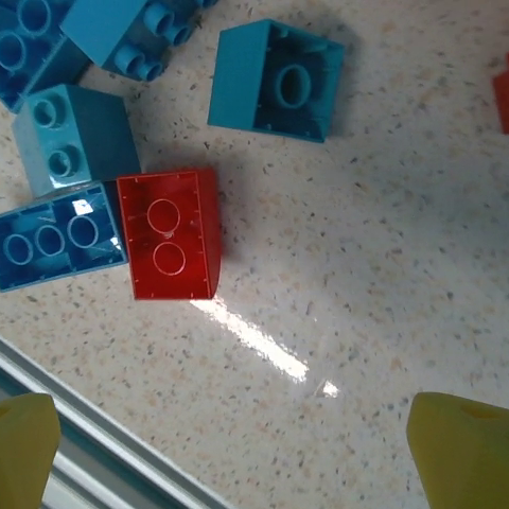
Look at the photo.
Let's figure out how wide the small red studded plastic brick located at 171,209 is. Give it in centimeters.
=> The small red studded plastic brick located at 171,209: about 3.5 cm.
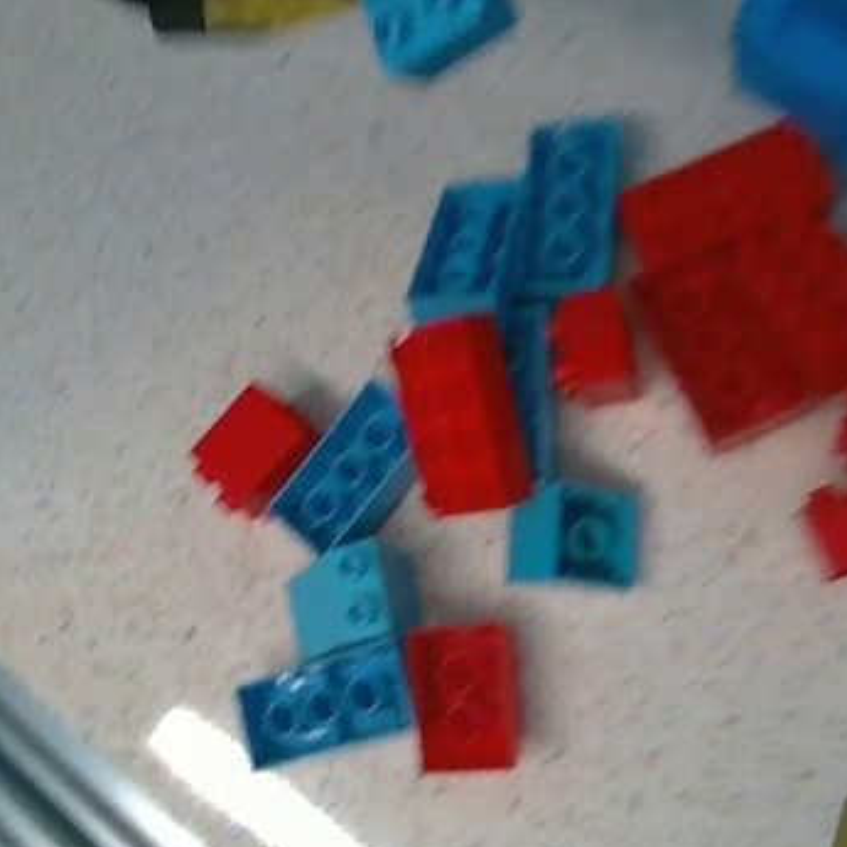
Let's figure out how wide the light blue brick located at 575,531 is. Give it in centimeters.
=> The light blue brick located at 575,531: about 4.2 cm.
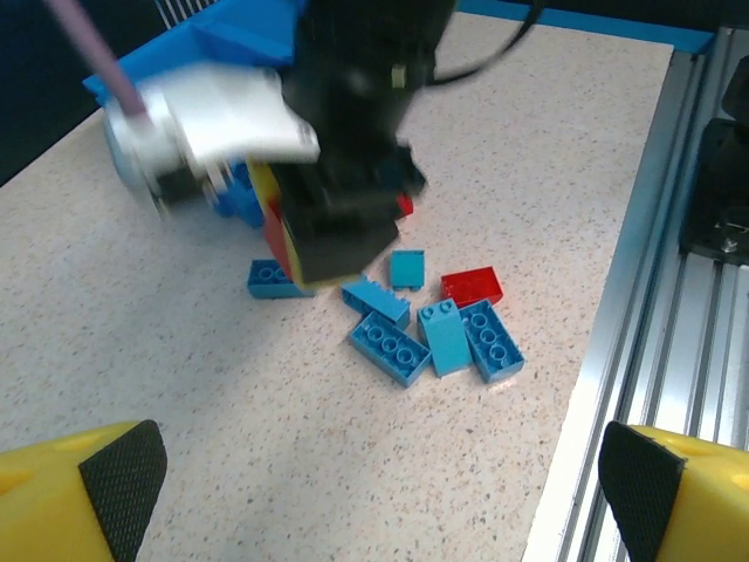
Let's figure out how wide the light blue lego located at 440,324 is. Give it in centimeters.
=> The light blue lego located at 440,324: about 3.2 cm.
